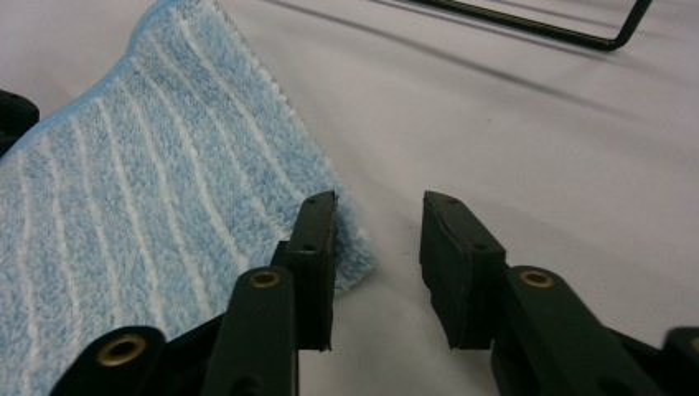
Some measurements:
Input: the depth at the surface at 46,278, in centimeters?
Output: Somewhere near 12.8 cm.
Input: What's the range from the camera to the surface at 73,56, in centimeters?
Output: Approximately 22.6 cm.
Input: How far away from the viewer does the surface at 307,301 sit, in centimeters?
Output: Approximately 7.4 cm.
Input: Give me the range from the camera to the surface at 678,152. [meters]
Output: Approximately 0.113 m.
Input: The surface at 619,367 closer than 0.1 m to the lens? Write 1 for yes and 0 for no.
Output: 1
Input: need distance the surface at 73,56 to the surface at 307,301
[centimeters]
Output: The distance is about 25.1 cm.
